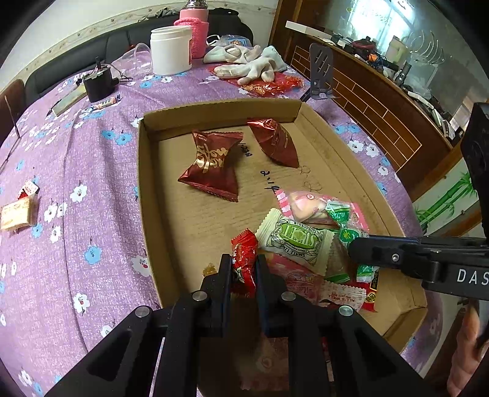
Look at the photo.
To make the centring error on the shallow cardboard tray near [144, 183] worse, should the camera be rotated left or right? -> right
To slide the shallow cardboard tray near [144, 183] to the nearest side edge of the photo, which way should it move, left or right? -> left
